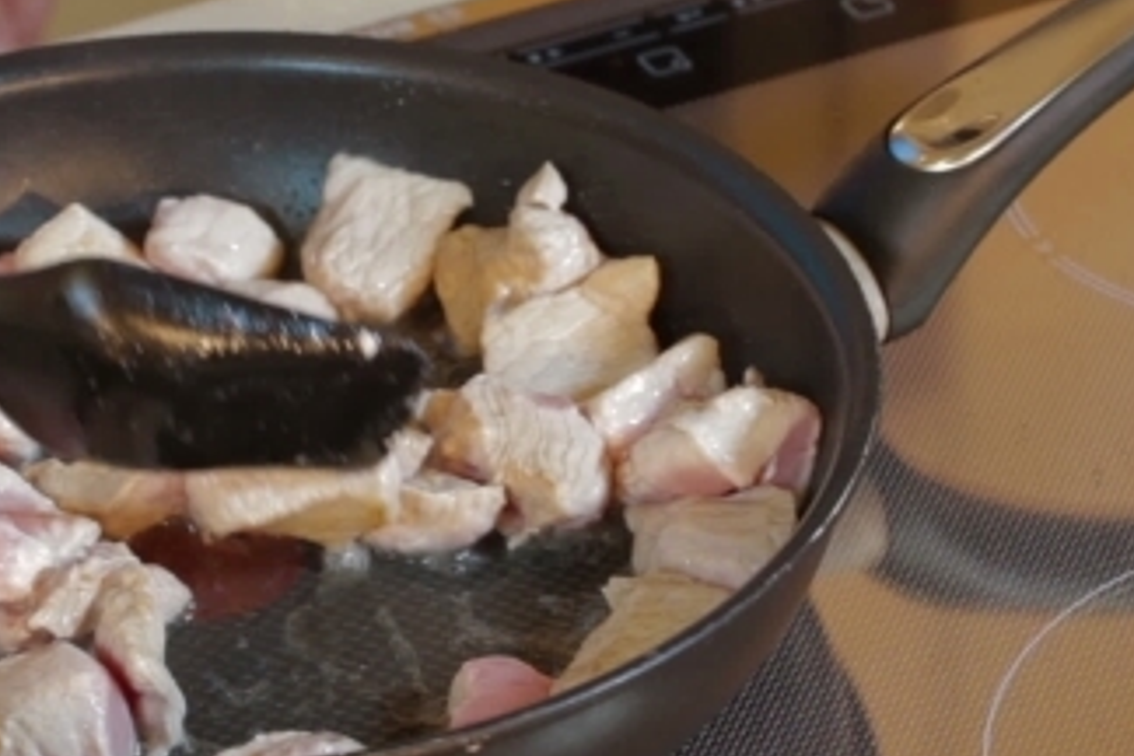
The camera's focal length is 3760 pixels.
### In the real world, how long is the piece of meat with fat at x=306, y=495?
4.7 cm.

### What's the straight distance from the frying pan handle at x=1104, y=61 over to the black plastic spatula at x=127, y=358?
20.6 cm.

